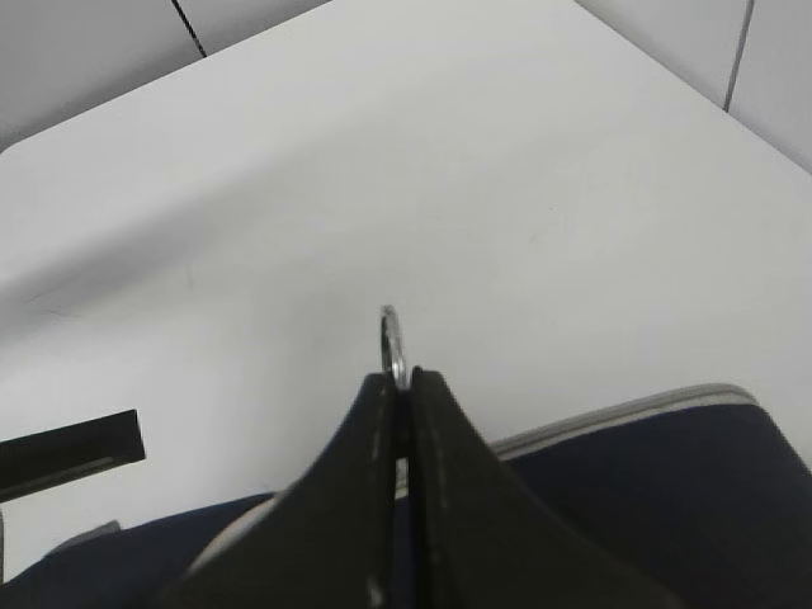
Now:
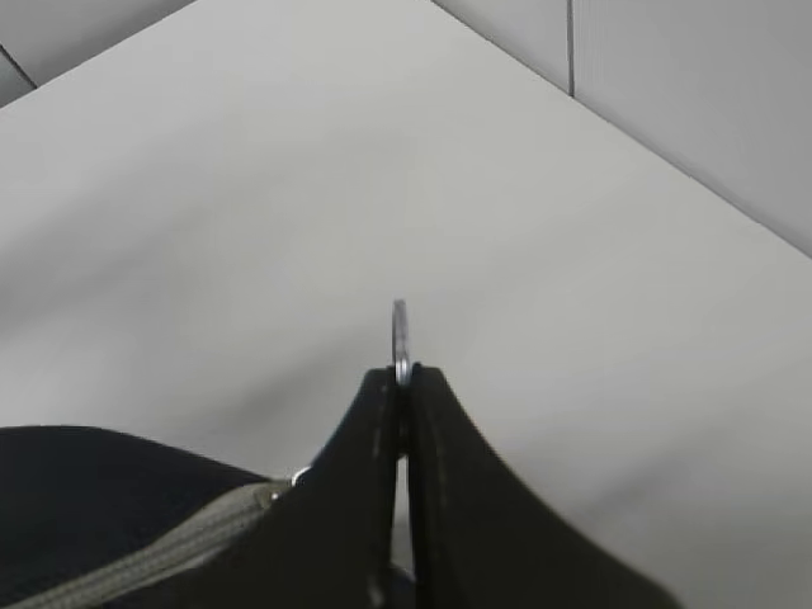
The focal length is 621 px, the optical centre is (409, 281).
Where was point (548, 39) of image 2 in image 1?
[710, 57]
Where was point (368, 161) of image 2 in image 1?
[531, 150]
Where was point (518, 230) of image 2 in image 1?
[676, 224]
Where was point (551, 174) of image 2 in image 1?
[707, 178]
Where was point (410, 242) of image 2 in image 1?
[573, 225]
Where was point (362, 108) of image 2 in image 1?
[523, 102]
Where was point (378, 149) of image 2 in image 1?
[540, 140]
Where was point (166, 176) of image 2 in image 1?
[342, 147]
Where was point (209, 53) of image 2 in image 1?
[374, 39]
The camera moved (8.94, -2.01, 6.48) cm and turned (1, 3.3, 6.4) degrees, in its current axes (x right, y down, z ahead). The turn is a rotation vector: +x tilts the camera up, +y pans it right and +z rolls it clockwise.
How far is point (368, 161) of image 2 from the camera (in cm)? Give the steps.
Match in image 1: (531, 150)
Lens distortion: small
With the camera's turn undone = (531, 150) rotated by (-1, -3.3, -6.4) degrees = (479, 152)
Shift in x = 479 - 368 = 111 px
Pixels from centre = 479 - 409 = 70 px
Depth = (focal length * move right - pixels from centre * move ahead) / shift = (621 * 8.94 - 70 * 6.48) / 111 = (5551.74 - 453.6) / 111 = 5098.14 / 111 = 45.9 cm
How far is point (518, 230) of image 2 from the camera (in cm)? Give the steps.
Match in image 1: (676, 224)
Lens distortion: small
With the camera's turn undone = (676, 224) rotated by (-1, -3.3, -6.4) degrees = (627, 209)
Shift in x = 627 - 518 = 109 px
Pixels from centre = 627 - 409 = 218 px
Depth = (focal length * move right - pixels from centre * move ahead) / shift = (621 * 8.94 - 218 * 6.48) / 109 = (5551.74 - 1412.64) / 109 = 4139.1 / 109 = 38.0 cm
